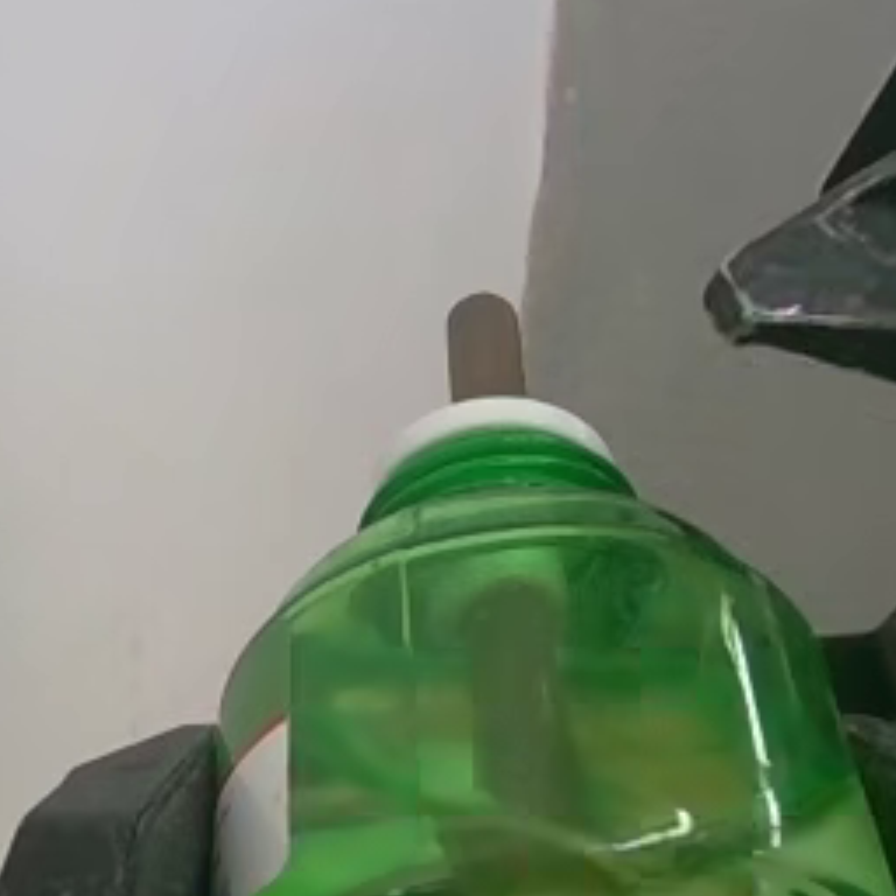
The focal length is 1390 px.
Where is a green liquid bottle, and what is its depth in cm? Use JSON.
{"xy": [540, 859], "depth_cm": 7.2}
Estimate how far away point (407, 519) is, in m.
0.090
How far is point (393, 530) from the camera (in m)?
0.090
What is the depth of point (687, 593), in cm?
8.4
